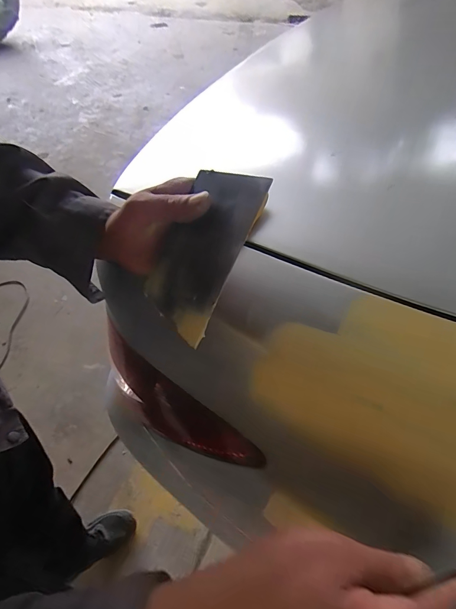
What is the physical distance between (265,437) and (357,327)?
13.0 centimetres

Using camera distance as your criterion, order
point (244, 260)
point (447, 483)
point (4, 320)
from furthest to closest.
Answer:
1. point (4, 320)
2. point (244, 260)
3. point (447, 483)

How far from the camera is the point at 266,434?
12.97 inches

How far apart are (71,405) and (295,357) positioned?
1385mm

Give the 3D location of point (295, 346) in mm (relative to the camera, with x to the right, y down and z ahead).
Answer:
(55, 35, 300)

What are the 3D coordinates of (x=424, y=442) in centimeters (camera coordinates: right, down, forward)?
(13.6, 9.6, 25.2)

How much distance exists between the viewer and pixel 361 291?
310 millimetres

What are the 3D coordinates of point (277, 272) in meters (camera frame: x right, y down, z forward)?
(0.047, -0.031, 0.345)

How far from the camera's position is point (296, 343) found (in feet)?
0.99

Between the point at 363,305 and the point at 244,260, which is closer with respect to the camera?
the point at 363,305

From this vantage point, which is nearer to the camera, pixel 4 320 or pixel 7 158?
pixel 7 158

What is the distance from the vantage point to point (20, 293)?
184.2 centimetres

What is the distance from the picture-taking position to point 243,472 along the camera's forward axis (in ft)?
1.27

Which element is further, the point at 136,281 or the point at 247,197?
the point at 136,281

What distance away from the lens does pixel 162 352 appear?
1.290 feet

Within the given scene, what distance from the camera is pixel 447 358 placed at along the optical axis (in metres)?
0.26

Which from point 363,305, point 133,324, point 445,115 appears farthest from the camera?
point 445,115

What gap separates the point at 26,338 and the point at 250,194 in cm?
171.4

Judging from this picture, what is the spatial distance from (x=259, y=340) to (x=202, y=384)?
9.0cm

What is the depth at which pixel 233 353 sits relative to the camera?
33.8cm

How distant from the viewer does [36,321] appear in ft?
5.75

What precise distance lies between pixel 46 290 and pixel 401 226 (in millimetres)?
1964

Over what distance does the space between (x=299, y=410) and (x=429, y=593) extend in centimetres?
13.4
